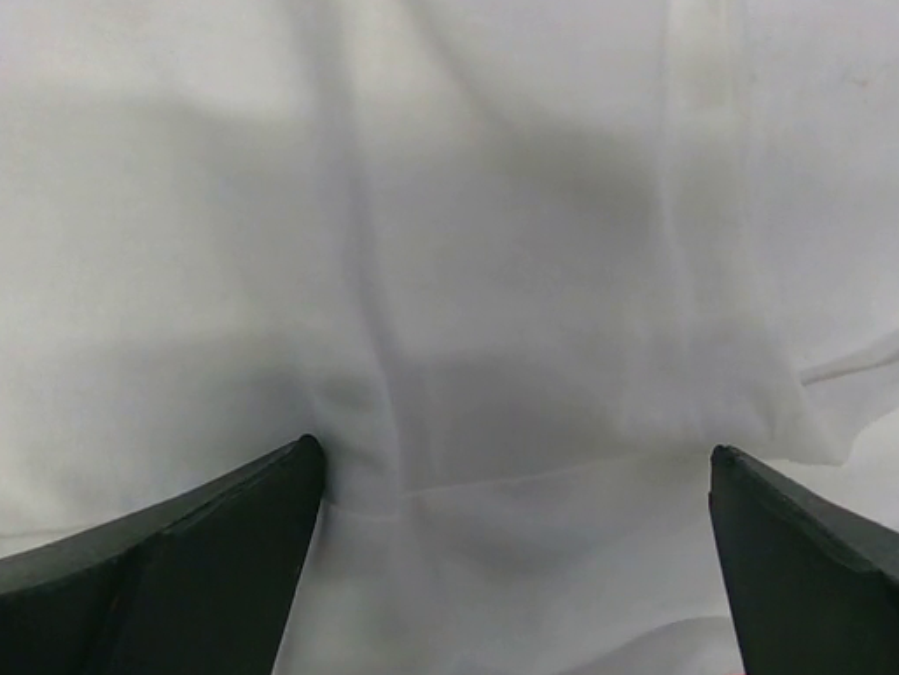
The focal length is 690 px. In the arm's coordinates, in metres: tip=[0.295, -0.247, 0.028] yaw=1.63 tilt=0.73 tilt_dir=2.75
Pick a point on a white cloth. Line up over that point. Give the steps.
White cloth: pixel (483, 219)
Where the gripper would land: (484, 431)
Offset right in the picture ≈ 0.000 m
Offset up in the picture ≈ 0.050 m
Picture right, in the arm's axes = (cos(yaw), sin(yaw)) = (cos(1.63), sin(1.63)) = (-0.059, 0.998)
Picture up, in the arm's axes = (-sin(yaw), cos(yaw)) = (-0.998, -0.059)
Move = offset right · picture right + offset up · picture up = 0.000 · (-0.059, 0.998) + 0.050 · (-0.998, -0.059) = (-0.050, -0.003) m
Target = tip + move = (0.295, -0.247) + (-0.050, -0.003) = (0.245, -0.250) m
Distance to move = √((-0.050)² + (-0.003)²) = 0.050 m
Lined up before moving (within 0.02 m)? 0.050 ≥ 0.02, so no
